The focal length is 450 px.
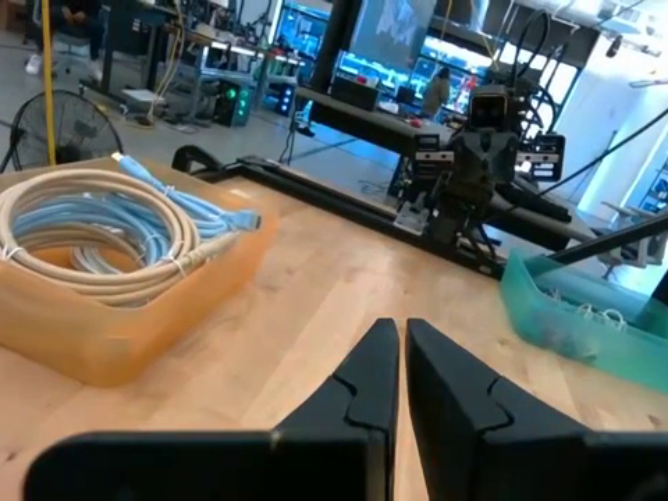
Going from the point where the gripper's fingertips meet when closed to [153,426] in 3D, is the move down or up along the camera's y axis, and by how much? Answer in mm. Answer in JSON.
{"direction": "down", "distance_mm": 87}

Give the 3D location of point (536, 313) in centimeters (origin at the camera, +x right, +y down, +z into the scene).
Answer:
(24.9, 7.8, 54.0)

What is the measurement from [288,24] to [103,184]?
4744mm

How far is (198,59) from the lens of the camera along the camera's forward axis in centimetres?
440.1

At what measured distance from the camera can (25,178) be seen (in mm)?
372

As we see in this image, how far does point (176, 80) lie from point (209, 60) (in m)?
0.390

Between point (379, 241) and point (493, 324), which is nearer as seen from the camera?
point (493, 324)

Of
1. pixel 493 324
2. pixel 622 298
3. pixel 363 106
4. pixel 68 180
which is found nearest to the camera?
pixel 68 180

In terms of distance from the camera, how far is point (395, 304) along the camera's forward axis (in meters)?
0.524

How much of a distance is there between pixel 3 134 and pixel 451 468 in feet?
12.186

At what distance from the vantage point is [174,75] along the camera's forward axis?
450.1 cm

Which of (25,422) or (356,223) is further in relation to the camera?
(356,223)

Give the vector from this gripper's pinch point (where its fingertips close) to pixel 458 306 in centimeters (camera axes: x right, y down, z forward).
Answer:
(14.7, 5.3, 46.9)

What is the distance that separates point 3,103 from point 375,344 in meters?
4.176

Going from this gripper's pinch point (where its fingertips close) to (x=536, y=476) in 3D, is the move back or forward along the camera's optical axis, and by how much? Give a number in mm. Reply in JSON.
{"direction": "back", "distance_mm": 66}

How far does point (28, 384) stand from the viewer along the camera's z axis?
0.278 m

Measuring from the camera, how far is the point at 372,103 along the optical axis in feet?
3.684

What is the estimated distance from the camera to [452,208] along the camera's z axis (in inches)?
29.34

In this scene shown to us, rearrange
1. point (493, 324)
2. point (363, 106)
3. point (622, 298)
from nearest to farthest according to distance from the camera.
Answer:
point (493, 324), point (622, 298), point (363, 106)

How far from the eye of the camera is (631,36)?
430.3 cm

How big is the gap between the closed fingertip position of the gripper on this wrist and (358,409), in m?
0.047

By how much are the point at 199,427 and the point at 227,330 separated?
10.8cm

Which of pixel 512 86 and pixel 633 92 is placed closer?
pixel 512 86

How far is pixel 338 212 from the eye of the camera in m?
0.773

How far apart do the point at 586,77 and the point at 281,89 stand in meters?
3.261

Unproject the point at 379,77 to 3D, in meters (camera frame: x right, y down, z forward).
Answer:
(0.123, -0.467, 1.212)

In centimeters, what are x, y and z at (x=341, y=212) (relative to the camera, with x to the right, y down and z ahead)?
(1.4, -6.5, 77.2)
